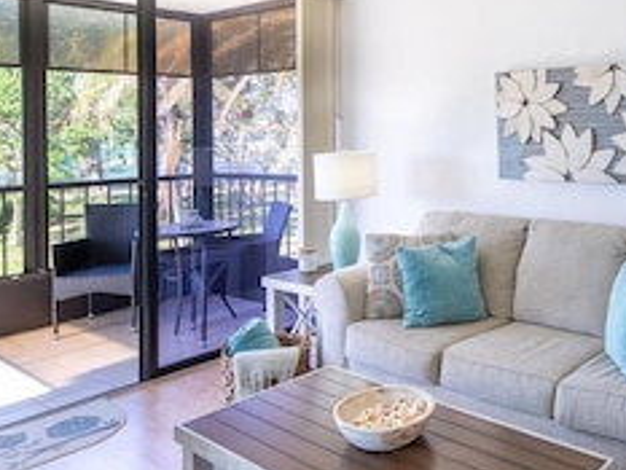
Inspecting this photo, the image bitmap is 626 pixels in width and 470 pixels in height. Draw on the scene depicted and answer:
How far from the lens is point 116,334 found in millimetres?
4832

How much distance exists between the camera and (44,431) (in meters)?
3.53

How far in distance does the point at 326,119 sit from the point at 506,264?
180 cm

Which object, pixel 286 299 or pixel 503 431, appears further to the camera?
pixel 286 299

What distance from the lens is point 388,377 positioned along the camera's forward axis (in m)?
2.99

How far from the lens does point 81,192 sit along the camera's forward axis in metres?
5.01

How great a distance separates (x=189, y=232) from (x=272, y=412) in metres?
2.06

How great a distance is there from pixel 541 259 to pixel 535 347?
0.50 m

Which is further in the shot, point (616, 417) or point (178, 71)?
point (178, 71)

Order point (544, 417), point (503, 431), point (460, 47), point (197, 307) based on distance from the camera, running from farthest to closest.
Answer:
point (197, 307), point (460, 47), point (544, 417), point (503, 431)

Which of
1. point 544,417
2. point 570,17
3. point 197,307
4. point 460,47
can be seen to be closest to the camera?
point 544,417

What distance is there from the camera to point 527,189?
133 inches

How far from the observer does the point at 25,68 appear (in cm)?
477

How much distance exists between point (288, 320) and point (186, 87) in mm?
1494

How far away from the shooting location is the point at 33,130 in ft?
15.9

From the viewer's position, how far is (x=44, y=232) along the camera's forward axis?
5.03m

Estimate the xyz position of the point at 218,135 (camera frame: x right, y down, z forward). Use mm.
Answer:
(-519, -640, 4285)

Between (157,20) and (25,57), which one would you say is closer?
(157,20)

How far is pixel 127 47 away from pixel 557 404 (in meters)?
3.45

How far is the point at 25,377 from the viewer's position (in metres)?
4.28

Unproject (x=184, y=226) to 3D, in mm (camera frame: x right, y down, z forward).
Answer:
(-671, -85, 4176)

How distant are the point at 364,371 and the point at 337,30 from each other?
92.9 inches

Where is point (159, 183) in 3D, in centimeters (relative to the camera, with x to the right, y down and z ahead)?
(-77, -32, 396)
